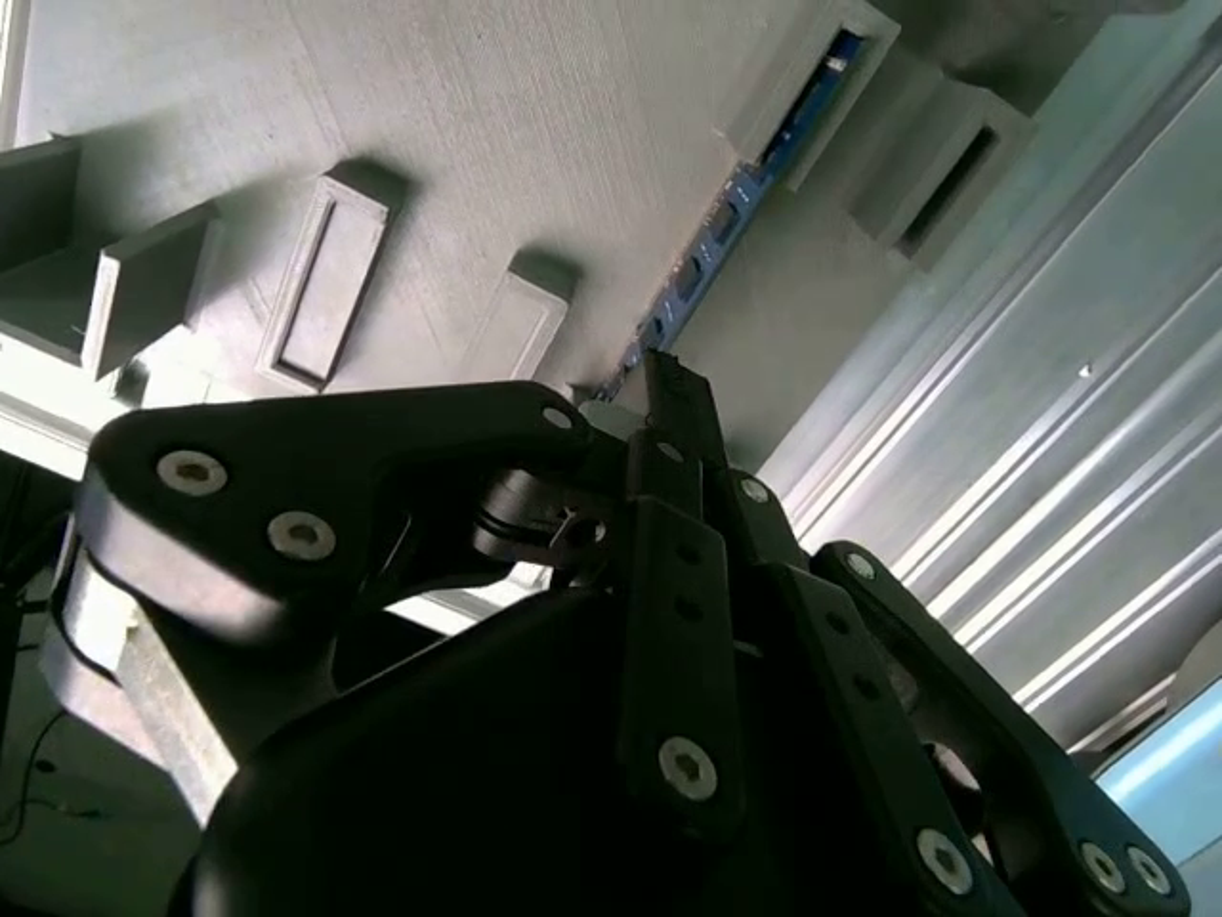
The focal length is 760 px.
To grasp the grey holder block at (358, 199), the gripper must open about 18 mm.
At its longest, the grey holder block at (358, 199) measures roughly 60 mm.
